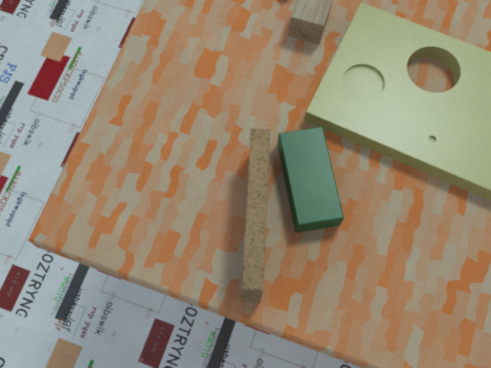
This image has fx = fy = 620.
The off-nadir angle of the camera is 20 degrees.
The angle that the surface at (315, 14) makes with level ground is 0 degrees.
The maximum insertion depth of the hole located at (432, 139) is 0.3 centimeters.
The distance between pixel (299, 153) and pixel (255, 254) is 11.3 centimeters.
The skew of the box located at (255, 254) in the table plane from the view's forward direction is 1 degree.
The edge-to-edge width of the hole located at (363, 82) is 4.0 centimeters.
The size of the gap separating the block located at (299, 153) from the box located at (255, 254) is 1.1 centimeters.
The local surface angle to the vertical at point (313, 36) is 0 degrees.
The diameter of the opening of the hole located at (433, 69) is 5.0 centimeters.
